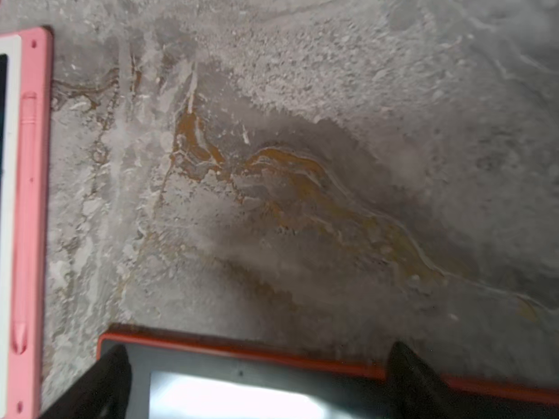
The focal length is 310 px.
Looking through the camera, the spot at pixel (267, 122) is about 13.0 centimeters away.
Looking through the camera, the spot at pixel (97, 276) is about 14.4 centimeters away.
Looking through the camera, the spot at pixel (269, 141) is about 13.0 centimeters away.
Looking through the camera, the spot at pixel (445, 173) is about 11.8 centimeters away.
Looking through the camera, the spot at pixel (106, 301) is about 14.2 centimeters away.
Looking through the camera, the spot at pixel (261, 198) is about 13.0 centimeters away.
